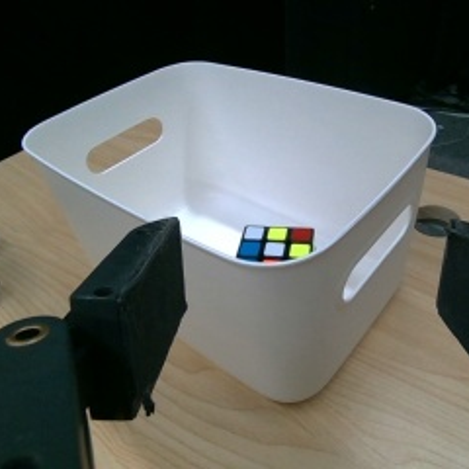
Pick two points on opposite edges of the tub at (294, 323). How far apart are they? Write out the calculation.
Real size ≈ 23.0 cm
Opposite edges: (182, 339), (244, 68)
Size in pixels = √((244 - 182)² + (339 - 68)²) = 278 px
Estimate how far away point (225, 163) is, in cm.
44.2
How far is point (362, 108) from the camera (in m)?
0.313
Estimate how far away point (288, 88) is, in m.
0.347
